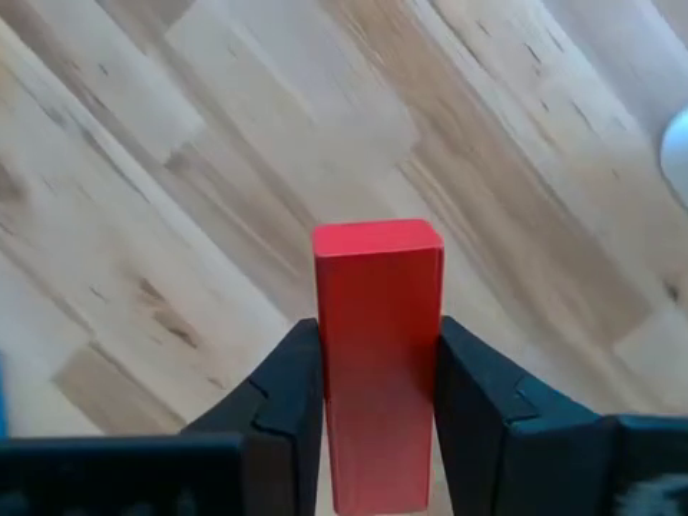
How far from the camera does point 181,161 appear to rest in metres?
0.26

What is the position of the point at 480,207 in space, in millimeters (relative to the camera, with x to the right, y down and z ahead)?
(79, -29, 272)

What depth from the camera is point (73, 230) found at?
259 millimetres

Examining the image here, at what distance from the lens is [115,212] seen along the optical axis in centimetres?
26.0

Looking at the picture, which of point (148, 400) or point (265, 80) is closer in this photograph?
point (265, 80)

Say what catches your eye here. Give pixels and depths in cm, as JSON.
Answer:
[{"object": "red bar block", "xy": [377, 310], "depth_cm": 9.2}]

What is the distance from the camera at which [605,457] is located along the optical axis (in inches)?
1.67

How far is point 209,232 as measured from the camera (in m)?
0.27

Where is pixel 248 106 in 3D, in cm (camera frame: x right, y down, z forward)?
(-5.3, -8.4, 25.6)

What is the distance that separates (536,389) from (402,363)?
31 mm

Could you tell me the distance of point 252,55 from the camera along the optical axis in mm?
253

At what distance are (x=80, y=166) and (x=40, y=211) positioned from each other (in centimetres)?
3.5

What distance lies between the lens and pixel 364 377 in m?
0.10

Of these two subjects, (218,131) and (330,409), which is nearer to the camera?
(330,409)

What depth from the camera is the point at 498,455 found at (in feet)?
0.21

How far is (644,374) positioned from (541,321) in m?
0.08

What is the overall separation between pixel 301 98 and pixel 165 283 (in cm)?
13.1
